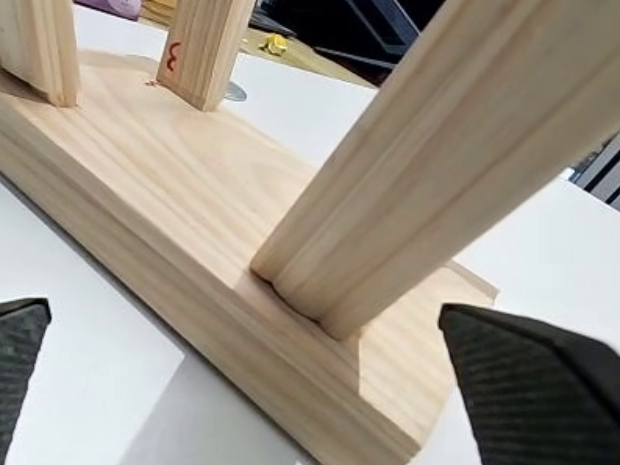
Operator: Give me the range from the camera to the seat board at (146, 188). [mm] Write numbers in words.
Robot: one hundred sixty-three millimetres
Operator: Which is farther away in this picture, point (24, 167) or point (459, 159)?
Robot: point (24, 167)
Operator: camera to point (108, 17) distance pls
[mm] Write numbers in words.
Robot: four hundred twelve millimetres
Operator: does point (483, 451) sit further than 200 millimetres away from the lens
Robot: no
